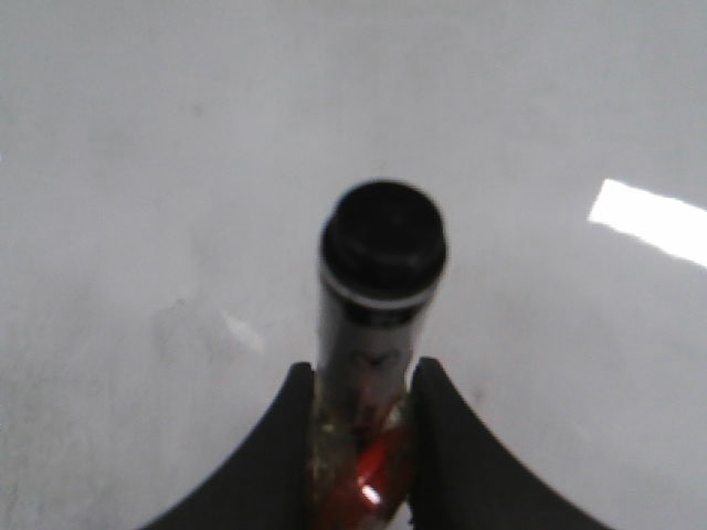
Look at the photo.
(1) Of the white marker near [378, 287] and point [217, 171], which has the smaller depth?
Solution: The white marker near [378, 287].
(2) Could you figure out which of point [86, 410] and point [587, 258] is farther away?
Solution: Point [86, 410].
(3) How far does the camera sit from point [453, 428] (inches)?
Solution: Roughly 3 inches.
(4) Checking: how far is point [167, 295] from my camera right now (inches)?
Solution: Roughly 9 inches.
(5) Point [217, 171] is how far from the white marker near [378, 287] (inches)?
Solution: Roughly 7 inches.
